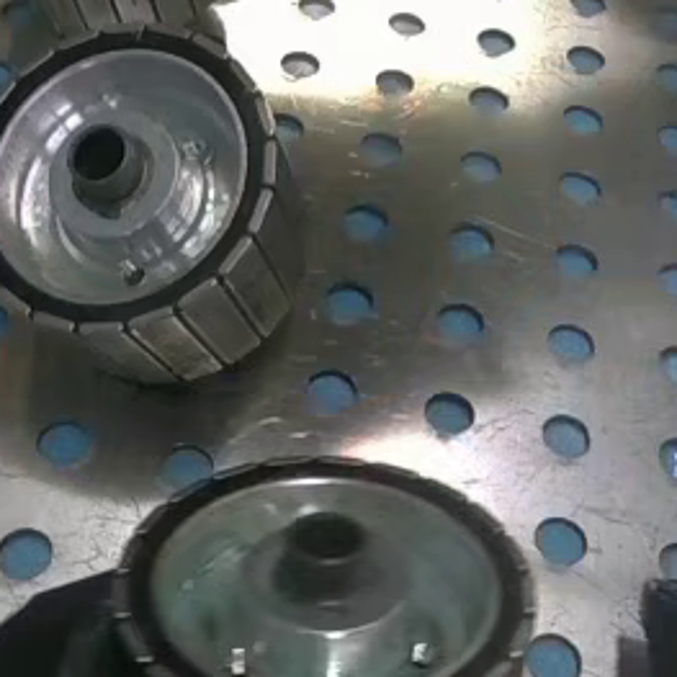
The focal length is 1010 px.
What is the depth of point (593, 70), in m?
0.162
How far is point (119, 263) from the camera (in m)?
0.108
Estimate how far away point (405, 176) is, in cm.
14.5
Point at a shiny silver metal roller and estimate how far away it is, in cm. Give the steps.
Pixel: (132, 204)
Opposite edges: (27, 73), (266, 336)
Size in pixels = √((266 - 27)² + (336 - 73)²) = 355 px
Real size ≈ 3.9 cm
Distance from the camera = focal length × real size / size in pixels = 1010 × 3.9 / 355 = 11.1 cm
